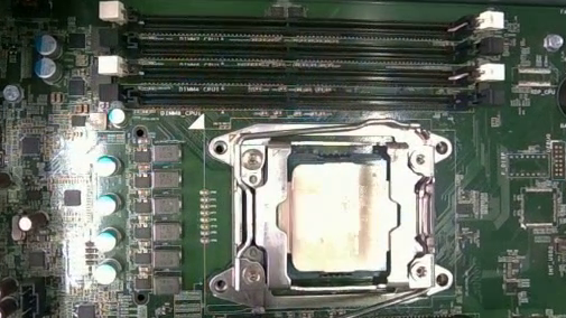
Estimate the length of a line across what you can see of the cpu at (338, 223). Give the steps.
Actual size ≈ 4.5 cm
Edges: (335, 162), (342, 272)
Apparent size = √((342 - 335)² + (272 - 162)²) = 110 px
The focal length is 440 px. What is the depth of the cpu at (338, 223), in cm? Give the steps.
Distance = focal length × actual size / apparent size = 440 × 4.5 / 110 = 18.0 cm
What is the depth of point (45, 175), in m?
0.18
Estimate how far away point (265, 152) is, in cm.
17.9
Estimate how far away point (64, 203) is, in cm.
17.7
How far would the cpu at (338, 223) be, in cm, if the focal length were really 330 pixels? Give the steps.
Distance = focal length × actual size / apparent size = 330 × 4.5 / 110 = 13.5 cm
